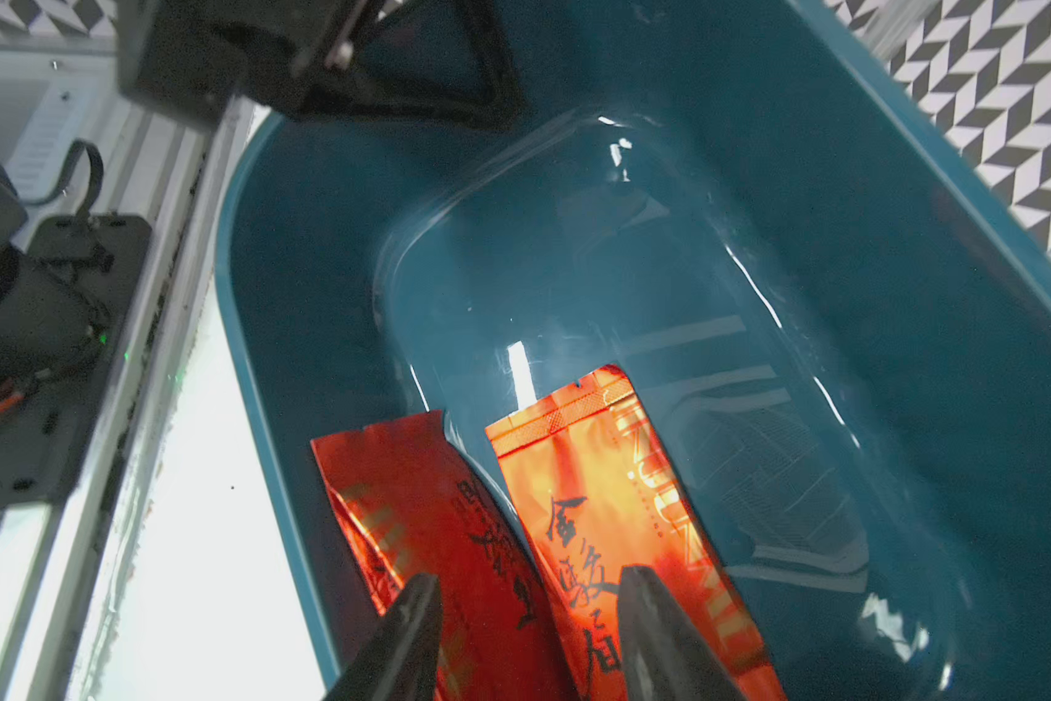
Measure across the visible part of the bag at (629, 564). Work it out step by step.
Real size ≈ 5.2 cm
Edge pixels: (551, 604), (699, 529)
Apparent size = √((699 - 551)² + (604 - 529)²) = 166 px
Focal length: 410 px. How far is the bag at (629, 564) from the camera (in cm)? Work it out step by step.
Depth = focal length × real size / apparent size = 410 × 5.2 / 166 = 12.8 cm
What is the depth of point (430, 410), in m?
0.180
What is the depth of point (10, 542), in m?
0.232
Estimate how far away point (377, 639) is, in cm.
6.8
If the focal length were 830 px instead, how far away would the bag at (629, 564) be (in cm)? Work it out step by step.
Depth = focal length × real size / apparent size = 830 × 5.2 / 166 = 26.0 cm
